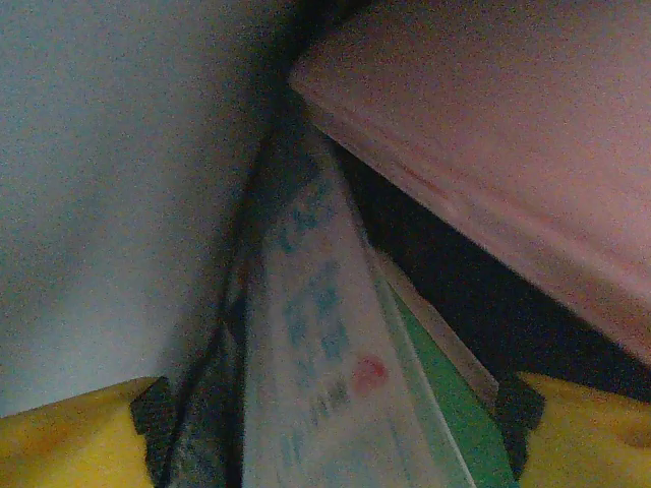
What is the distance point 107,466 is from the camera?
0.07 metres

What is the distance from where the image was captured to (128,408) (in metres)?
0.07

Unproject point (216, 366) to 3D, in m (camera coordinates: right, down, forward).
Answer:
(-0.063, 0.068, 0.230)

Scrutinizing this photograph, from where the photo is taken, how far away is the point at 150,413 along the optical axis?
0.08m

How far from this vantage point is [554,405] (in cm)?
7.2

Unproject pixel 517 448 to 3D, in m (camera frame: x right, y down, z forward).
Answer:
(0.041, 0.042, 0.084)

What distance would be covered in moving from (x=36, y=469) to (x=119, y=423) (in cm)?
1.6

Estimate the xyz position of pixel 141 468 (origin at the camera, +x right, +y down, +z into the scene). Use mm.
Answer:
(-37, 44, 80)

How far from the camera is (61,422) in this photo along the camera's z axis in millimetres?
70

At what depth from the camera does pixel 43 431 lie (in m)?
0.07

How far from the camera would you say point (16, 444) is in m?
0.07

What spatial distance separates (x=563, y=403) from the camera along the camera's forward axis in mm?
72

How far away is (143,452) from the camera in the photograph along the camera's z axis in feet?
0.27
